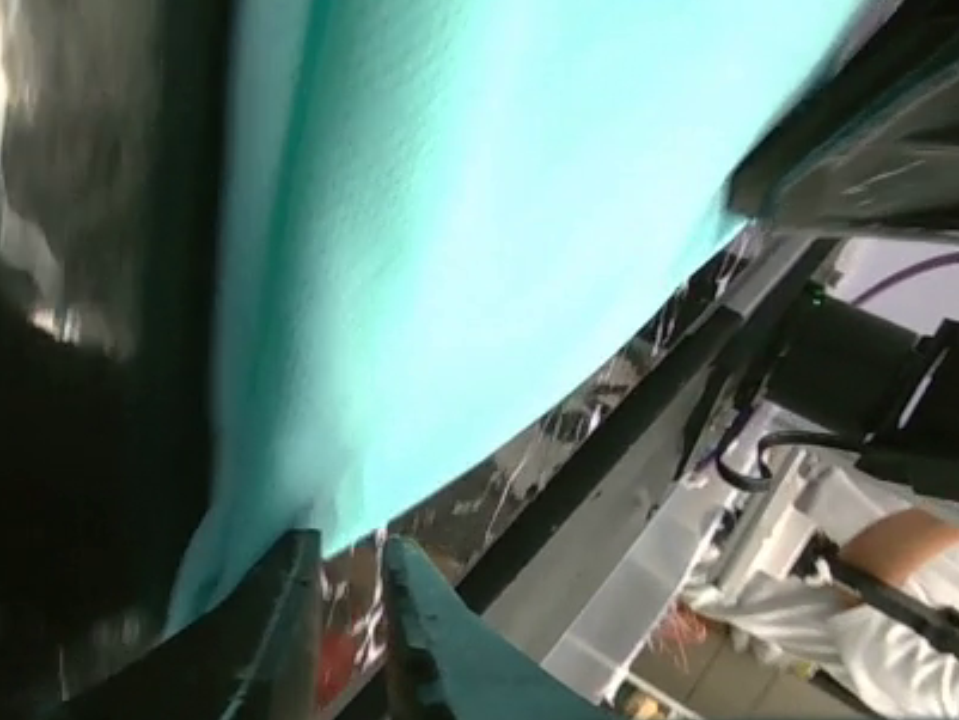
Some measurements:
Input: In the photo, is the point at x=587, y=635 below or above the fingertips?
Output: Below
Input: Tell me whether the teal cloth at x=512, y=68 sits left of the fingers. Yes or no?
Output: No
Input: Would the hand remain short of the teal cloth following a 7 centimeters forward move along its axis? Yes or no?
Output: No
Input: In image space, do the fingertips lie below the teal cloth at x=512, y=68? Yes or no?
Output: Yes
